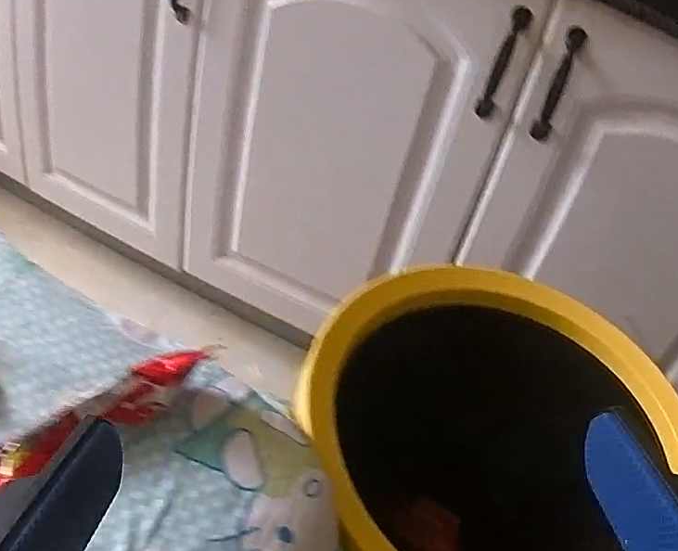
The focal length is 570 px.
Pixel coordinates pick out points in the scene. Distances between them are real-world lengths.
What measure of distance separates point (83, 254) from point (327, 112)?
25.39 inches

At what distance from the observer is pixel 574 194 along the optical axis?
1.934ft

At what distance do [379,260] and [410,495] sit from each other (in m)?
0.347

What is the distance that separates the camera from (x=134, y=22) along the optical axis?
0.698m

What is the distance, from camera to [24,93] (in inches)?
34.40

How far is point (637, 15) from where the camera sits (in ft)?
1.471

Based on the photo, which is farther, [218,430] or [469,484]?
[469,484]

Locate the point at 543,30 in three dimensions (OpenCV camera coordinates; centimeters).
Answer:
(20.3, -24.4, 50.6)

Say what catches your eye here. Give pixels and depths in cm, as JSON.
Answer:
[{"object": "bed", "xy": [181, 513], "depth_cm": 19.2}]

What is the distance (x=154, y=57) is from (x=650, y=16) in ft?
2.028

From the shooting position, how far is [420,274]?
394mm

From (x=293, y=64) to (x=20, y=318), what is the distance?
498mm

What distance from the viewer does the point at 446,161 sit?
0.636 metres

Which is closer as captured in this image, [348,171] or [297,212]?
[348,171]

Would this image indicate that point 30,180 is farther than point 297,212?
Yes

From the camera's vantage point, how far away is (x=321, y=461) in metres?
0.262

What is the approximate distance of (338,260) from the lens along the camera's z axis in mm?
788

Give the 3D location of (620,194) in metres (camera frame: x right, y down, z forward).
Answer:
(0.306, -0.088, 0.564)
